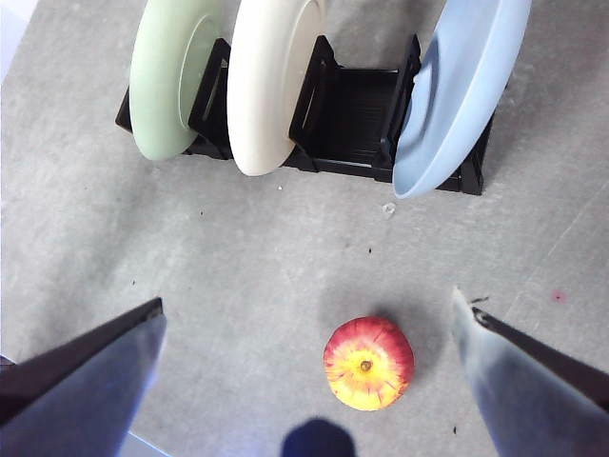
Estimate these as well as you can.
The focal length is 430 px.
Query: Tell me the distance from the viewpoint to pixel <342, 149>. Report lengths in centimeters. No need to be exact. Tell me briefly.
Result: About 44cm.
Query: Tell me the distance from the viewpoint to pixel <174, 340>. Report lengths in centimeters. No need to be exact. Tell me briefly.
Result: About 48cm.
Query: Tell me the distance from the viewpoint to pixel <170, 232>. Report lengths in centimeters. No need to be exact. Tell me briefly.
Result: About 52cm.
